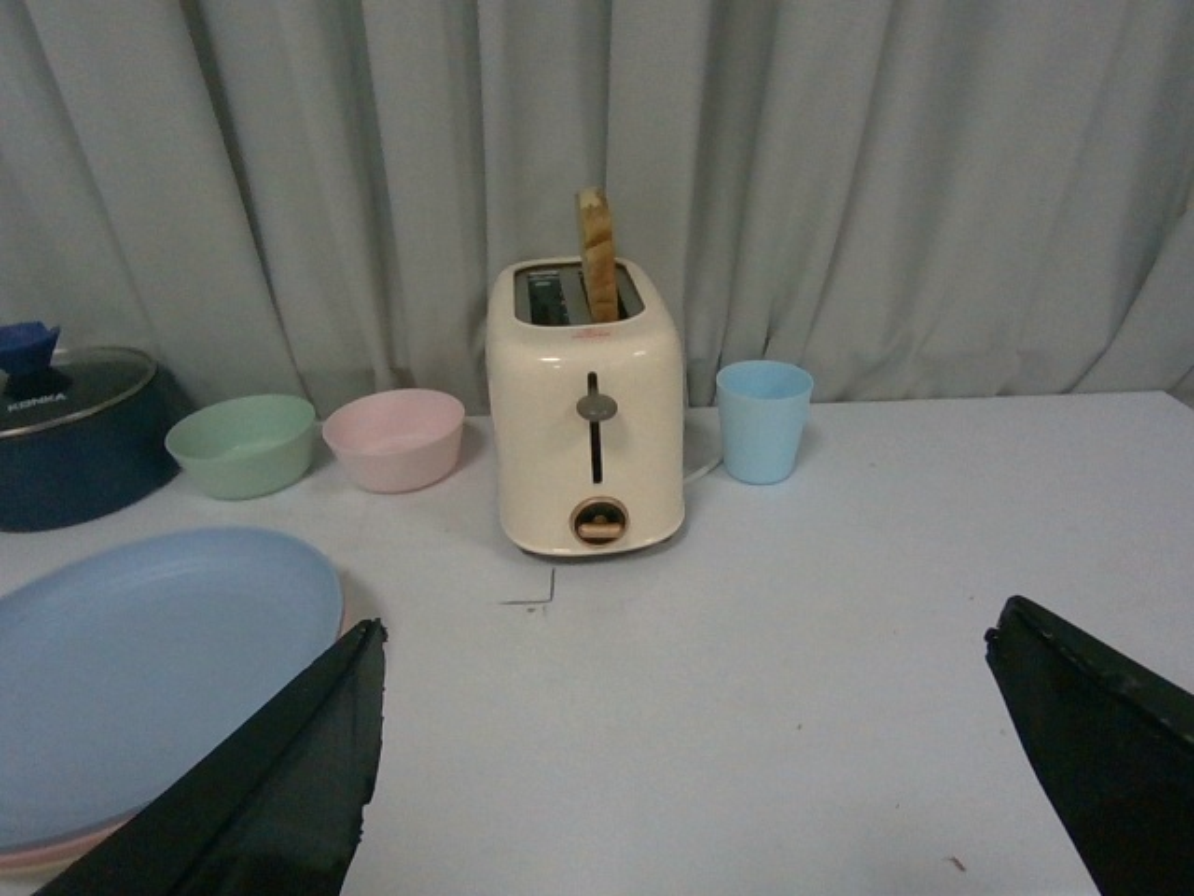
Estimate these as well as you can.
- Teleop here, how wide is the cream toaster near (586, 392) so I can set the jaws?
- 13 centimeters
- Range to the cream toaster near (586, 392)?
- 46 centimeters
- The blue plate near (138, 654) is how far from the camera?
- 46 centimeters
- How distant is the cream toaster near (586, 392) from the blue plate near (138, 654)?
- 32 centimeters
